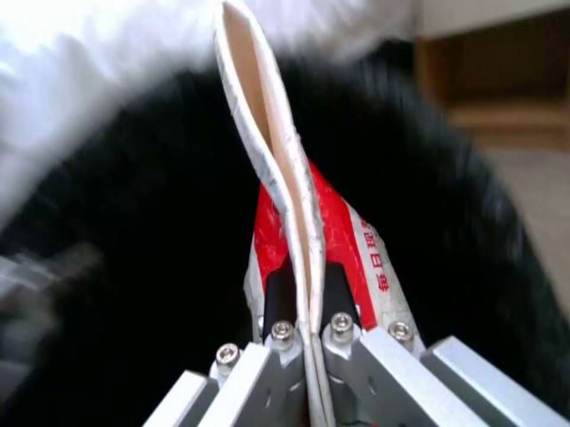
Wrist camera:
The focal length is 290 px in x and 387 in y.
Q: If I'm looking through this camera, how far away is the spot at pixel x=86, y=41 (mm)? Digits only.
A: 385
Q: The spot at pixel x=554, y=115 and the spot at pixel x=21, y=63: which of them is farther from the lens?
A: spot at pixel x=554, y=115
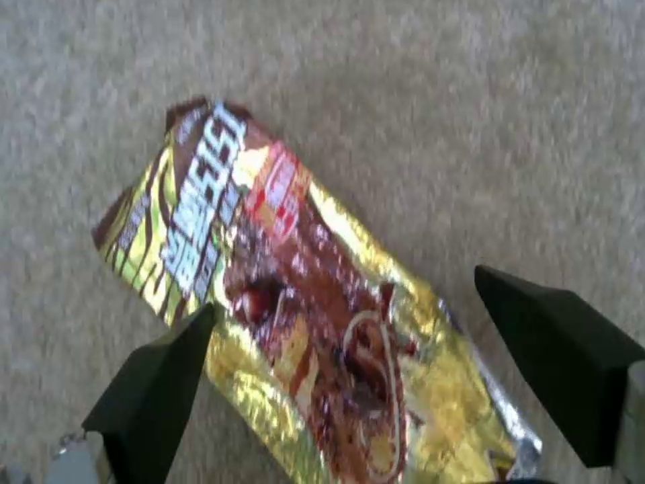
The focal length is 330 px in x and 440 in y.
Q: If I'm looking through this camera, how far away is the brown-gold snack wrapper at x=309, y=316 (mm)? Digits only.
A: 117
